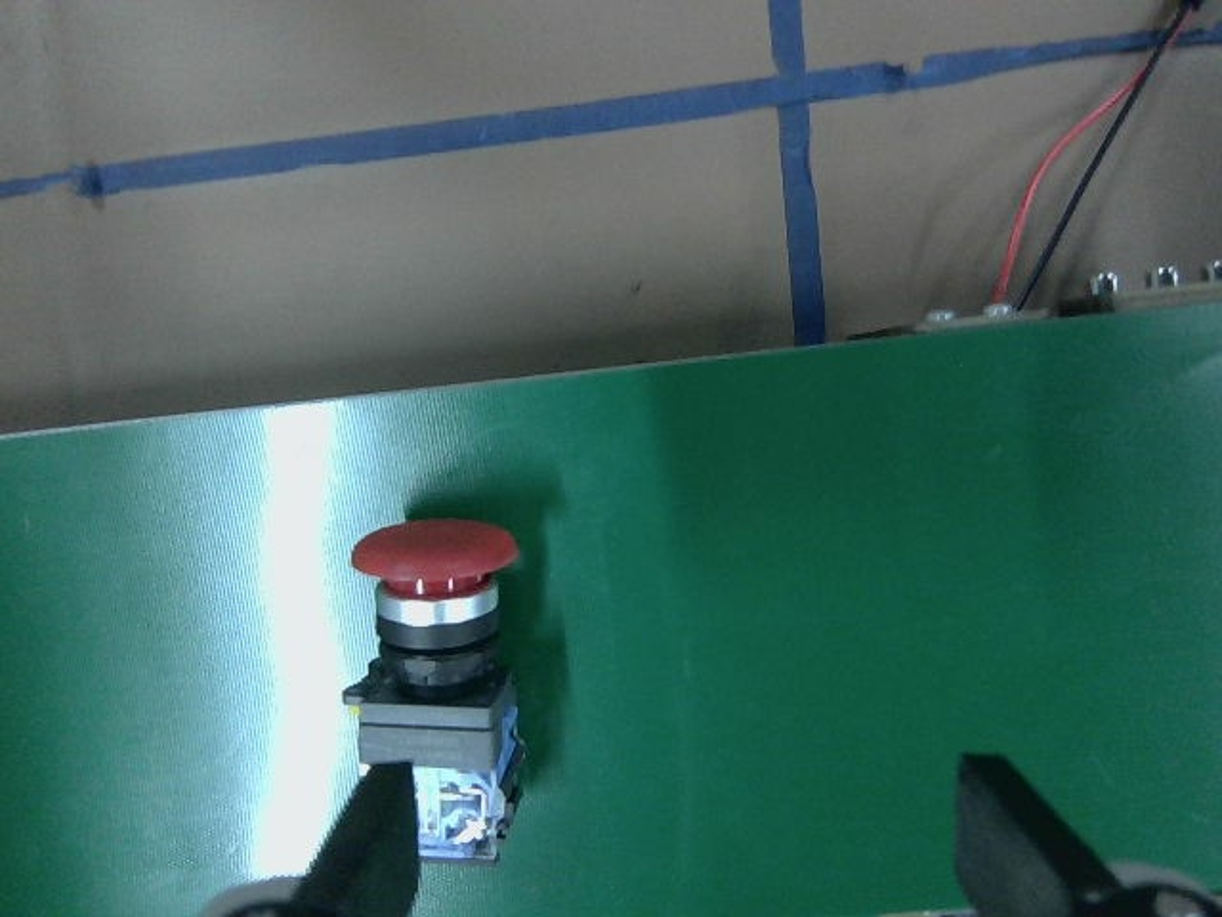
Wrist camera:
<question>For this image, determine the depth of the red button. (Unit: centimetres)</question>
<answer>The estimated depth of the red button from the camera is 21.2 cm.</answer>
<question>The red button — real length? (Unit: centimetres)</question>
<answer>Based on the photo, the length of the red button is estimated at 3.9 cm.</answer>
